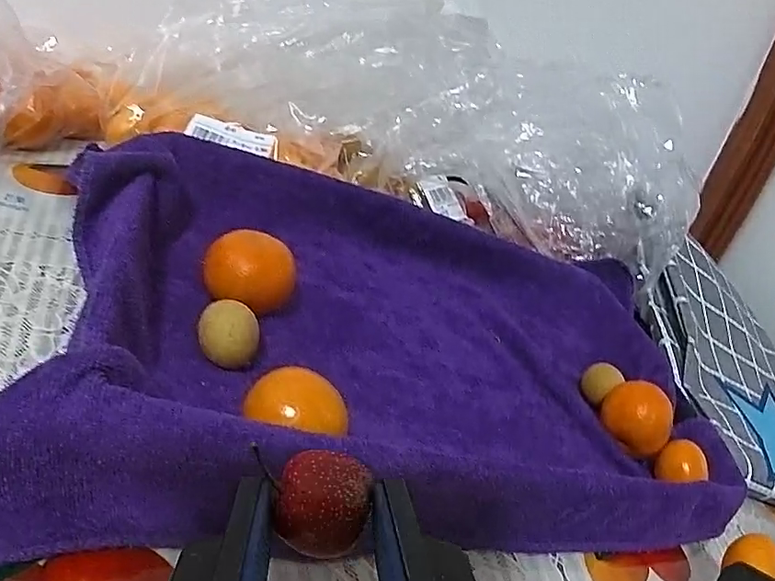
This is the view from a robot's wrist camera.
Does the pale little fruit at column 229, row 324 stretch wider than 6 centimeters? No.
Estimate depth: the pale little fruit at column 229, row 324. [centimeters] That's 20.6 centimeters.
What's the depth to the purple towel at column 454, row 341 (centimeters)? Roughly 29.8 centimeters from the viewpoint.
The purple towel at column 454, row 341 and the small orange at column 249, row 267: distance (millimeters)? Roughly 125 millimeters.
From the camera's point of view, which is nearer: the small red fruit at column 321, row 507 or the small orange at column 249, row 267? The small red fruit is closest.
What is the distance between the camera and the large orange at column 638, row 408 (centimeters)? It's roughly 26.0 centimeters from the lens.
